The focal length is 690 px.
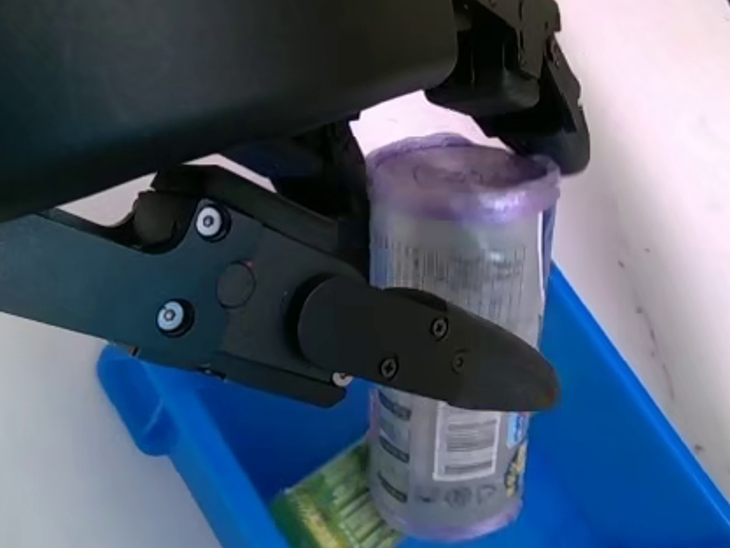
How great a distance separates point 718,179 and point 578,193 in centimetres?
12.8

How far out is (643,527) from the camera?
0.28 metres

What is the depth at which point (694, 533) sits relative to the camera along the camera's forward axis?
26.7 cm

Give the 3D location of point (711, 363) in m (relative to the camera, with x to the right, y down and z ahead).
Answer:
(0.195, 0.050, 0.381)

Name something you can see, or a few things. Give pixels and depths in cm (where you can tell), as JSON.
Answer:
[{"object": "can", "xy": [461, 259]}, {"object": "tray", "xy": [674, 536], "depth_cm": 27.3}]

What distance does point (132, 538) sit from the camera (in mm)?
235

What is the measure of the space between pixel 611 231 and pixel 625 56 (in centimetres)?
14.2

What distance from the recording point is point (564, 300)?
0.26 metres

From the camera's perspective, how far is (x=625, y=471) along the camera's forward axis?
278mm

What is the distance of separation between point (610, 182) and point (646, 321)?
0.08 meters

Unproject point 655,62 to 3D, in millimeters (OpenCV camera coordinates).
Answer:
(202, -147, 456)

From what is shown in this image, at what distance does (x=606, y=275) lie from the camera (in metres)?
0.37

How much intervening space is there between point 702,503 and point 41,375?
242 millimetres

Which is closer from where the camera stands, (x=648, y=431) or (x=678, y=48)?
(x=648, y=431)

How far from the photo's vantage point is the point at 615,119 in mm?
417

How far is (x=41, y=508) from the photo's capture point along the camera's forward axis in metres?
0.23
